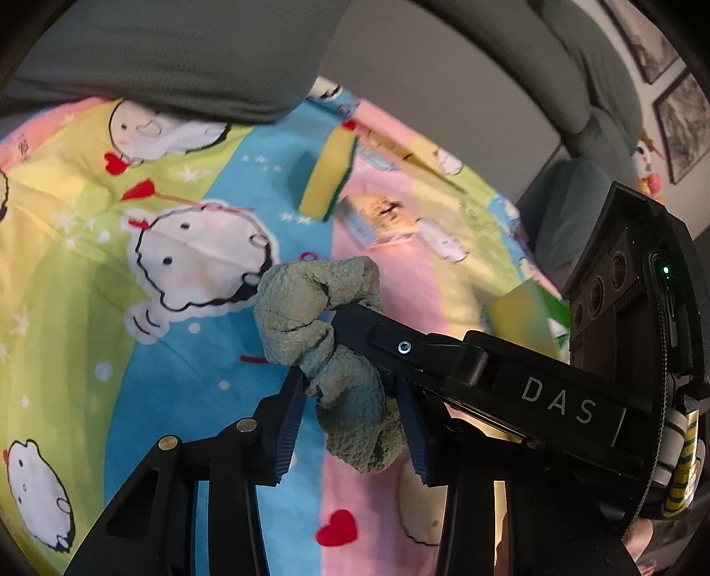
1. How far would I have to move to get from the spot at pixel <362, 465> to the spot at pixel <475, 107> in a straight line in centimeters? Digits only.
62
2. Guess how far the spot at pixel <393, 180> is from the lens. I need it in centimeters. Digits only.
36
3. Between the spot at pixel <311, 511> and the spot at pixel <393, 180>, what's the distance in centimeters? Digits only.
39
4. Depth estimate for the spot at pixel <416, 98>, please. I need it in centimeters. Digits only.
41
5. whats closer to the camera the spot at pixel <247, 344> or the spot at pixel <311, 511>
spot at pixel <311, 511>
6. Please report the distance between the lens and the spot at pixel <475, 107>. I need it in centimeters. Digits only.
42
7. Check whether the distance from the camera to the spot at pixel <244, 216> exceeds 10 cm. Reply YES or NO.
YES
